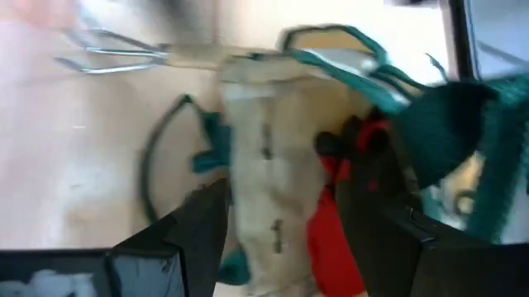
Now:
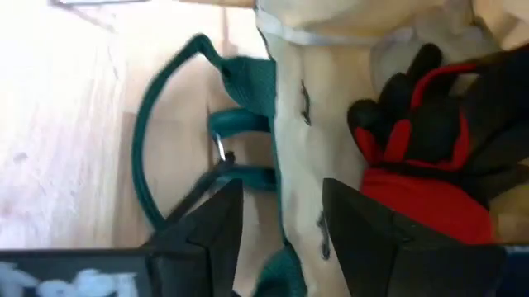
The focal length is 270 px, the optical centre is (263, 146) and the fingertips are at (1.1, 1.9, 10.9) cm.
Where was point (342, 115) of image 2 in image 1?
[307, 144]
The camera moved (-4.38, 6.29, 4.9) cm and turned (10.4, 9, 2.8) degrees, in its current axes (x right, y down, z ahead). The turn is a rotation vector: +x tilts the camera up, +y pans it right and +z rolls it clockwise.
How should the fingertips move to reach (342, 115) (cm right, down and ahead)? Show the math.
In image 1: (307, 144)
Lens distortion: small
Without the rotation = (307, 144) rotated by (-10.4, -9, -2.8) degrees = (265, 192)
Shift in x = 265 − 342 = -77 px
Pixels from centre = 265 − 263 = 2 px
Depth = (focal length × move right − pixels from centre × move ahead) / shift = (270 × (-4.38) − 2 × 4.9) / (-77) = (-1182.6 − 9.8) / (-77) = -1192.4 / (-77) = 15.5 cm
Right of the camera = (x − centre x) × depth / focal length = (342 − 263) × 15.5 / 270 = 4.5 cm
Down from the camera = (y − centre y) × depth / focal length = (115 − 146) × 15.5 / 270 = -1.8 cm
From the fingertips = (right, down, depth) − fingertips = (4.5, -1.8, 15.5) − (1.1, 1.9, 10.9) = (3.4, -3.7, 4.6) cm
Between the fingers? no
